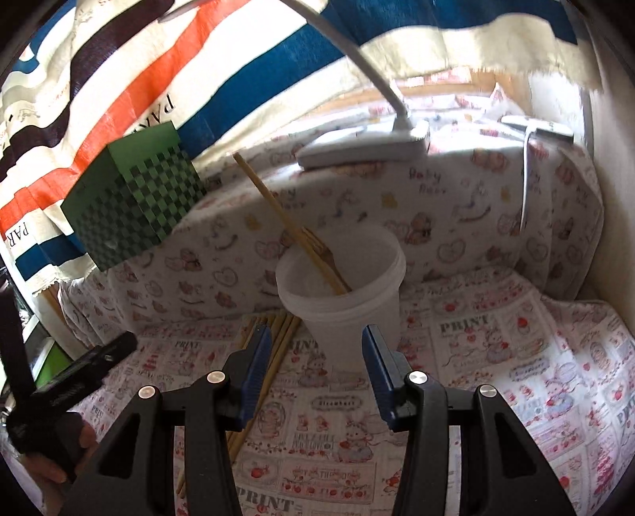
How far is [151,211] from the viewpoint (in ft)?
0.717

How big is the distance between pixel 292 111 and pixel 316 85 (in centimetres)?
4.8

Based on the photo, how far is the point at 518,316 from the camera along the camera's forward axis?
0.178 m

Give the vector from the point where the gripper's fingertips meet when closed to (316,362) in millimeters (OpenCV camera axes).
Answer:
(-2, 57, 100)

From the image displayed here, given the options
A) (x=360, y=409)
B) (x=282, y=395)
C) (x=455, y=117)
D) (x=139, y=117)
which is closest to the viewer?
(x=360, y=409)

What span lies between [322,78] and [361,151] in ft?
0.435

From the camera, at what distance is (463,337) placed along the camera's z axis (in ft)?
0.632

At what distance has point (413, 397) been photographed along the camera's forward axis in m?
0.069

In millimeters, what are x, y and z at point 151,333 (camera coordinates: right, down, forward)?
(-300, 118, 354)

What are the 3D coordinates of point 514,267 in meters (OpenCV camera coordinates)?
(0.250, -0.001, 0.236)

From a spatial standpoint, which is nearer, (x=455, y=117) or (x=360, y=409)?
(x=360, y=409)

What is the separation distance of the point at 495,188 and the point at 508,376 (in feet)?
0.580

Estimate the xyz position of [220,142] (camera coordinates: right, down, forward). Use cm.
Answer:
(-13.8, -17.8, 29.5)

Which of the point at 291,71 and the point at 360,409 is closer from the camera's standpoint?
the point at 360,409

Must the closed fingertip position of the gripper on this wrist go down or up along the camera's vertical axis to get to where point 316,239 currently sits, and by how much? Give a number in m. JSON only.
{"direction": "up", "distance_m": 0.061}

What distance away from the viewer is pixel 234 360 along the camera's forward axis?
86 mm

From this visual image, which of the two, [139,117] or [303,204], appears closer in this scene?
[303,204]

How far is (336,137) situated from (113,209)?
0.866 feet

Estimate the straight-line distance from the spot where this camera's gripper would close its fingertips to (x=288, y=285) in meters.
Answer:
0.065

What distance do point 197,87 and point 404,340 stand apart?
0.414 metres

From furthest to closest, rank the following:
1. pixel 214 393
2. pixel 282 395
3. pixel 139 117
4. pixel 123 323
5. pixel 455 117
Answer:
pixel 123 323, pixel 139 117, pixel 455 117, pixel 282 395, pixel 214 393

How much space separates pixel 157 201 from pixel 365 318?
0.253m

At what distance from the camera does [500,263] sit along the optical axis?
23.9 cm

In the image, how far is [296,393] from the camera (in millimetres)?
205

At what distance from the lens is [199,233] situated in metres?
0.247

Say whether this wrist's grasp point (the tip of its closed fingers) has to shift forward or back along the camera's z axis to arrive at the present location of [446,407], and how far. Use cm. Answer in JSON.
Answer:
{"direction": "back", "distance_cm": 7.1}

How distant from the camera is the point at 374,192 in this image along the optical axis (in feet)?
0.682
